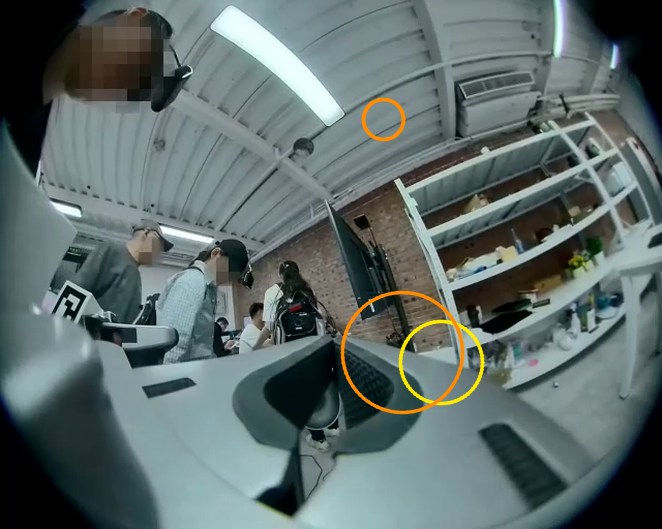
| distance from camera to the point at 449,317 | 1.31 metres |
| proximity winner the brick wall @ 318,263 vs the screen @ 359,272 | The screen |
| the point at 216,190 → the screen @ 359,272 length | 2.30 metres |
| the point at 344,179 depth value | 2.26 metres |
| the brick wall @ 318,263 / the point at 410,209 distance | 1.59 metres |
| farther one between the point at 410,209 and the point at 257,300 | The point at 257,300 |
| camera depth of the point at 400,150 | 1.85 metres |
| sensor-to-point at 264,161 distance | 1.66 metres |
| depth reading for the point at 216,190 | 1.82 metres |
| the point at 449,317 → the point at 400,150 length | 2.21 metres |
